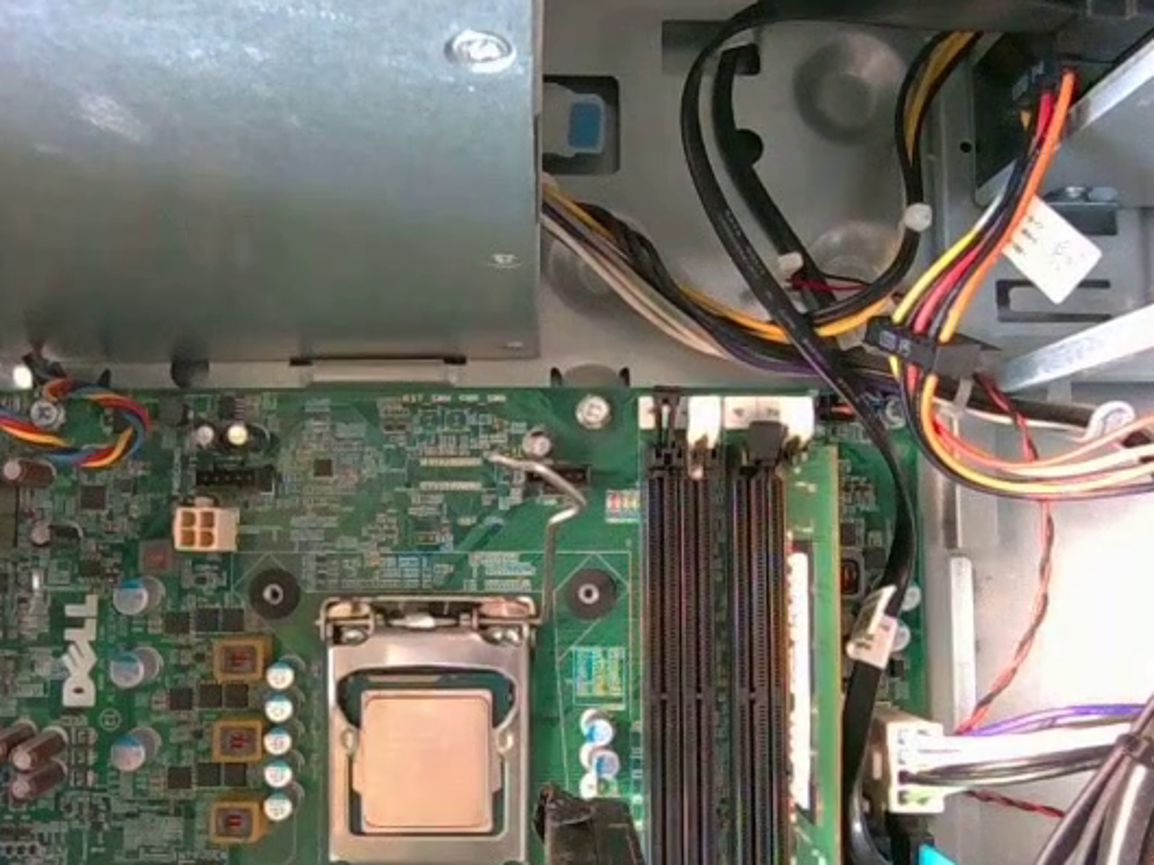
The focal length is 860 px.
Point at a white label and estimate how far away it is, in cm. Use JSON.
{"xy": [1050, 253], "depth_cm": 17.4}
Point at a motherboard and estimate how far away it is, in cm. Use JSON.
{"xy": [271, 674], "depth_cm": 19.6}
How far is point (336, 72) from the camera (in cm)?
8.5
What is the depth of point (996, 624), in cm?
21.7
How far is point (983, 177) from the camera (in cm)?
21.3
